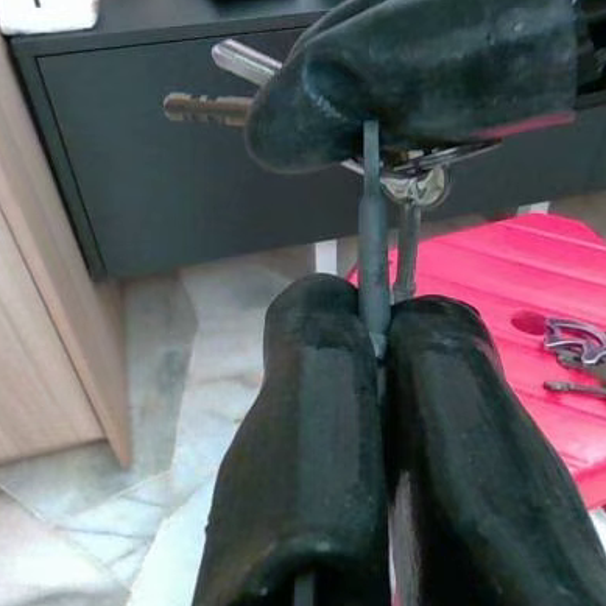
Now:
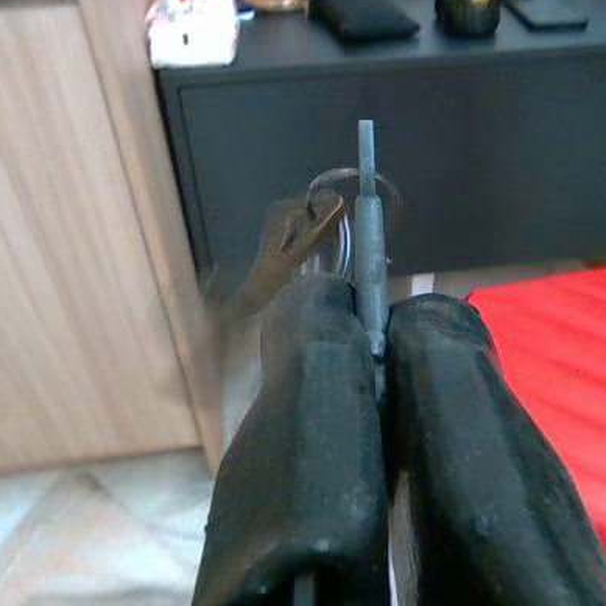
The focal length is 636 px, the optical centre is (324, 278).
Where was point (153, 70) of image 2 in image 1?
[3, 37]
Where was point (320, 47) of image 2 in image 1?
[193, 6]
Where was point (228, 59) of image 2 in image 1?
[89, 23]
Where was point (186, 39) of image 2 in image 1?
[37, 0]
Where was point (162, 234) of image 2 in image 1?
[30, 218]
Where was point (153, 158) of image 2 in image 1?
[11, 135]
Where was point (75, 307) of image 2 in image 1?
out of view
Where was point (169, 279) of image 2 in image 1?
[43, 267]
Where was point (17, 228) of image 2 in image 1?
out of view
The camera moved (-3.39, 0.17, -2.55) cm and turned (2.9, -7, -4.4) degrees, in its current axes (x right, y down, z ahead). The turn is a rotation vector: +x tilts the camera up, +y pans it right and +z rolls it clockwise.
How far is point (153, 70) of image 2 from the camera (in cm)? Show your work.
In image 1: (3, 37)
Lens distortion: small
With the camera's turn undone = (3, 37) rotated by (-2.9, 7, 4.4) degrees = (116, 65)
Parallax in x = 116 - 153 = -37 px
Pixels from centre = 116 - 324 = -208 px
Depth = (focal length * move right - pixels from centre * move ahead) / parallax = (636 * (-3.39) - (-208) * (-2.55)) / (-37) = (-2156.04 - 530.4) / (-37) = -2686.44 / (-37) = 72.6 cm
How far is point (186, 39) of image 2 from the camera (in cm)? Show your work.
In image 1: (37, 0)
Lens distortion: small
With the camera's turn undone = (37, 0) rotated by (-2.9, 7, 4.4) degrees = (150, 32)
Parallax in x = 150 - 186 = -36 px
Pixels from centre = 150 - 324 = -174 px
Depth = (focal length * move right - pixels from centre * move ahead) / parallax = (636 * (-3.39) - (-174) * (-2.55)) / (-36) = (-2156.04 - 443.7) / (-36) = -2599.74 / (-36) = 72.2 cm
